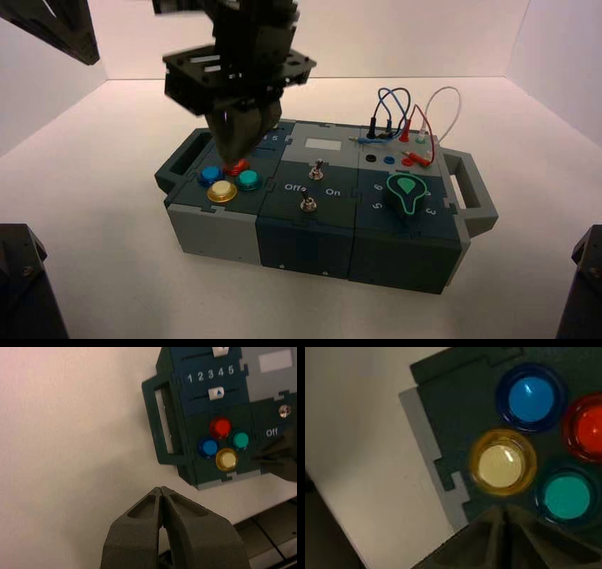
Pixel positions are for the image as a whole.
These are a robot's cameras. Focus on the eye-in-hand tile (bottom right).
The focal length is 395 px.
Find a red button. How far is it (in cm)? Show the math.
Location: (600, 428)
Edge pixels: (599, 392), (599, 463)
Apparent span = 463 − 392 = 71 px
Physical span ≈ 3.3 cm
Distance = focal length × physical span / apparent span = 395 × 3.3 / 71 = 18.4 cm
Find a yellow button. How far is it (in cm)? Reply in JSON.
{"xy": [501, 465], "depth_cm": 19.0}
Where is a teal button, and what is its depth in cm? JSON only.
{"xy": [567, 496], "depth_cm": 18.3}
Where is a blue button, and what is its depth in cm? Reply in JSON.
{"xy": [531, 400], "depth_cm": 18.1}
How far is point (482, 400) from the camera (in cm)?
19.3
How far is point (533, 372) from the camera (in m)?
0.183
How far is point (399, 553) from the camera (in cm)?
30.8
